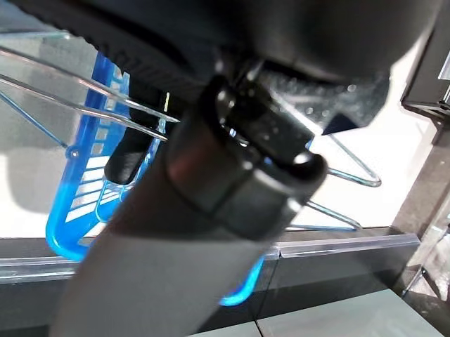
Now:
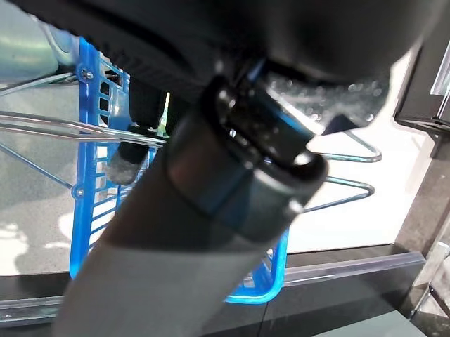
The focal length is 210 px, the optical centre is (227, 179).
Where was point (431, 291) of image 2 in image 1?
[423, 272]
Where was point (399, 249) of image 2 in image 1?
[395, 231]
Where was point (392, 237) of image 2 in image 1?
[390, 221]
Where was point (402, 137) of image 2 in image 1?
[407, 122]
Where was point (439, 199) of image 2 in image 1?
[437, 185]
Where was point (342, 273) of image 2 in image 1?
[341, 249]
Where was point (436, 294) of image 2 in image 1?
[427, 275]
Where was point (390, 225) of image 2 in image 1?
[388, 208]
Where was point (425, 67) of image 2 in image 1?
[435, 52]
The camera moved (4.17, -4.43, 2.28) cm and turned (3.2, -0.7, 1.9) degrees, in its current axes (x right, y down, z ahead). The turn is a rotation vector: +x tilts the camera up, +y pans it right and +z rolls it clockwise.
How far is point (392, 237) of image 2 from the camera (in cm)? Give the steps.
Same point in image 1: (390, 221)
Lens distortion: small
Corrected for the turn = (390, 221) rotated by (-3.2, 0.7, -1.9) degrees = (398, 228)
Parallax in y = 228 - 237 = -9 px, too small to triangulate
Estimated depth ≈ 103.1 cm
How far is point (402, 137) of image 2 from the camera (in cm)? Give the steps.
Same point in image 1: (407, 122)
Lens distortion: small
Corrected for the turn = (407, 122) rotated by (-3.2, 0.7, -1.9) degrees = (407, 128)
Parallax in y = 128 - 137 = -9 px, too small to triangulate
Estimated depth ≈ 82.2 cm
